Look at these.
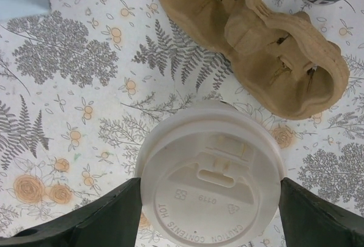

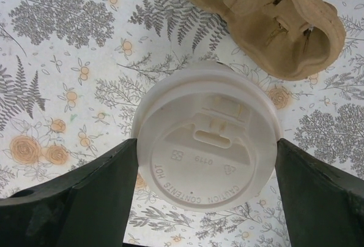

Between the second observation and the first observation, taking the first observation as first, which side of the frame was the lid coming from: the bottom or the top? The bottom
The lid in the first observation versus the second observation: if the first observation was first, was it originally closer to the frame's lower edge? Yes
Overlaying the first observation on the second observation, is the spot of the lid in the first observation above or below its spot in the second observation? Below
